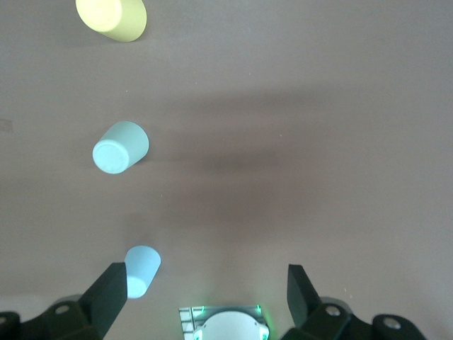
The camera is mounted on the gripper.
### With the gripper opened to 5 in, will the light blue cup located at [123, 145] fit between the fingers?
Yep.

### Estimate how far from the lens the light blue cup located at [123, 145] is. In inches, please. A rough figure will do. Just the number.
16

